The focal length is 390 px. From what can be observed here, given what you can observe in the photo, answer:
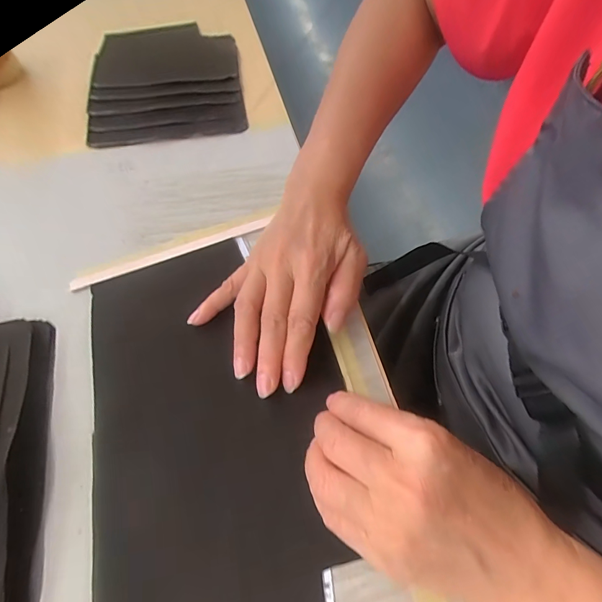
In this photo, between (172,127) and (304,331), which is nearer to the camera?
(304,331)

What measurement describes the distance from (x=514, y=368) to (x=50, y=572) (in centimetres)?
32.3

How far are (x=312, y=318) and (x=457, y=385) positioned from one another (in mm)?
163

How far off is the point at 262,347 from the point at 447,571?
161mm

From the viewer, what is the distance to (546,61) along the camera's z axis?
0.23 metres

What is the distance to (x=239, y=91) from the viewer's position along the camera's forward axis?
0.45 m

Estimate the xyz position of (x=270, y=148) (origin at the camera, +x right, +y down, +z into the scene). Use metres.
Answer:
(-0.032, -0.159, 0.407)

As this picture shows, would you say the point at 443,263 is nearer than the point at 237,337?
No

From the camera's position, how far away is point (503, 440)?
1.001 feet

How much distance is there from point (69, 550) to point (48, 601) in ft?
0.08

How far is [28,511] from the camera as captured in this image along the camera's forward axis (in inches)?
9.31

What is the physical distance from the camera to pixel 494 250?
0.28 meters

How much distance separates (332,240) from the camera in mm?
285

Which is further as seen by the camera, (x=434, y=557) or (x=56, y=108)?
(x=56, y=108)

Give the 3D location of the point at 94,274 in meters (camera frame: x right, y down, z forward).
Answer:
(-0.171, -0.022, 0.322)

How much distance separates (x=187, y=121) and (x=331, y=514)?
0.40 meters

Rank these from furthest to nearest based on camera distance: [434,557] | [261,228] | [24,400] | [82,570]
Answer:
[261,228] > [24,400] > [82,570] > [434,557]

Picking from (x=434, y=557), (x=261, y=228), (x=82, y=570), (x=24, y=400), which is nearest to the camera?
(x=434, y=557)

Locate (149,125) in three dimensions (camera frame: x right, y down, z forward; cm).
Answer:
(-16.5, -19.1, 42.3)

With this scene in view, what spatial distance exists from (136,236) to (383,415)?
0.881 feet

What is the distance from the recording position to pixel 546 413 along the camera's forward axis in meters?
0.27

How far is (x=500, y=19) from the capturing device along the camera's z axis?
263 millimetres

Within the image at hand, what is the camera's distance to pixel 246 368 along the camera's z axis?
0.905 ft
